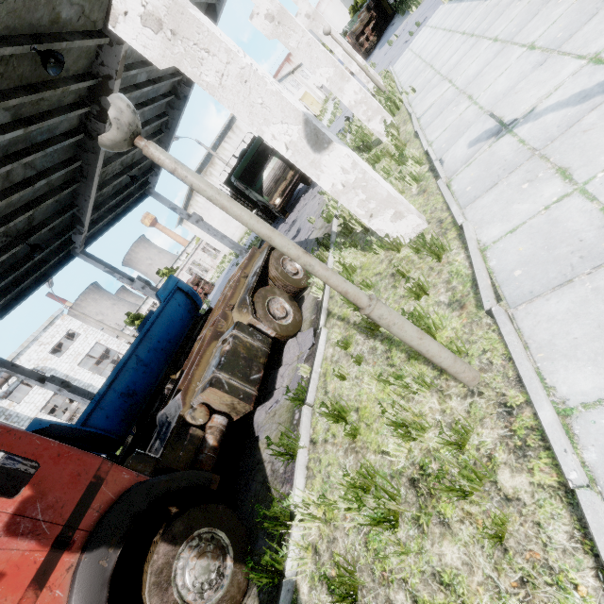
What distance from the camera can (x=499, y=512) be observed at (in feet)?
6.78

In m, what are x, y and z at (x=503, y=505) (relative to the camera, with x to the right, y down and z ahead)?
(1.38, 1.40, 2.07)

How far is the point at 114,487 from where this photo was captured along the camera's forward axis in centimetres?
339

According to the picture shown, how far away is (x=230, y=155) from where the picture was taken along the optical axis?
33.7m

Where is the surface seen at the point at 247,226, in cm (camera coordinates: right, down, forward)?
(-35, -50, 198)

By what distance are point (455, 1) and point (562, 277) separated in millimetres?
15233

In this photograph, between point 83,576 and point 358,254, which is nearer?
point 83,576

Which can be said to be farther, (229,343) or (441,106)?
(441,106)

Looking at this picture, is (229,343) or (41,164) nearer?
(229,343)

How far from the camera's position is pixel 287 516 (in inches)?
145

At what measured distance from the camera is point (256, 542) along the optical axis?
405 cm

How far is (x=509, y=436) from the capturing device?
2268 millimetres

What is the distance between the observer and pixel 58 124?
9.63 m

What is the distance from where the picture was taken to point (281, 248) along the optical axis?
2051 mm

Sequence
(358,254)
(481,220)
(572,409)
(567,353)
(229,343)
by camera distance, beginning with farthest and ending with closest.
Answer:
(358,254)
(229,343)
(481,220)
(567,353)
(572,409)

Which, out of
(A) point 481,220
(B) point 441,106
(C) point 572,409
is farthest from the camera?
(B) point 441,106

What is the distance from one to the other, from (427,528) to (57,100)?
13.0 meters

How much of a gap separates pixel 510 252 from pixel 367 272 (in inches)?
103

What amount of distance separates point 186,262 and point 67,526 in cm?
5156

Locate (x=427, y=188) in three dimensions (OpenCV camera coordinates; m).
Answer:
(2.26, -2.04, 5.42)

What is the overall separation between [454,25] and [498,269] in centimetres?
1154

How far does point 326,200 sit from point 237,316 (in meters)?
7.15

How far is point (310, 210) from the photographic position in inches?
521
